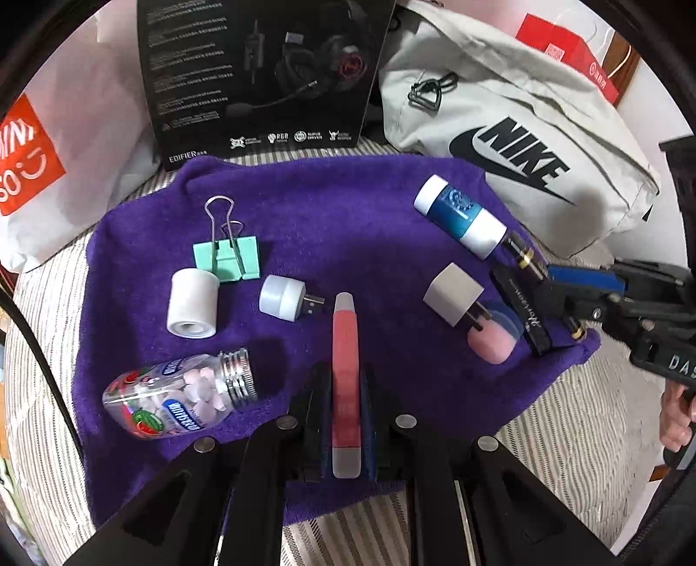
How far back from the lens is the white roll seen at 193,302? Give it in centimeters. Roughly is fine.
12 centimeters
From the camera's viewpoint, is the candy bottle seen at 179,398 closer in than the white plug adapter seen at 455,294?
Yes
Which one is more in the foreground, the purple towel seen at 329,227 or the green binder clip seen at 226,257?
The green binder clip
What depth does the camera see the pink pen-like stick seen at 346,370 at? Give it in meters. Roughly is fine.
0.11 meters
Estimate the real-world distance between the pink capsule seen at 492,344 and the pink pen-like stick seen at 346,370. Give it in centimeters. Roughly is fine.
10 centimeters
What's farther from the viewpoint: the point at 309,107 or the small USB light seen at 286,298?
The point at 309,107
